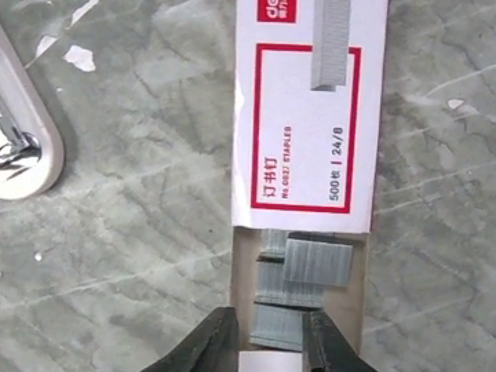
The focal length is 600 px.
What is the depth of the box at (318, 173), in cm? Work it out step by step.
Real size ≈ 3.8 cm
Edges: (233, 169), (374, 176)
Size in pixels = √((374 − 233)² + (176 − 169)²) = 141 px
Distance = focal length × real size / size in pixels = 600 × 3.8 / 141 = 16.2 cm
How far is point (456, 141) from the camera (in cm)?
16.7
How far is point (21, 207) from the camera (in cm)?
17.8
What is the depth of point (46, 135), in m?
0.17
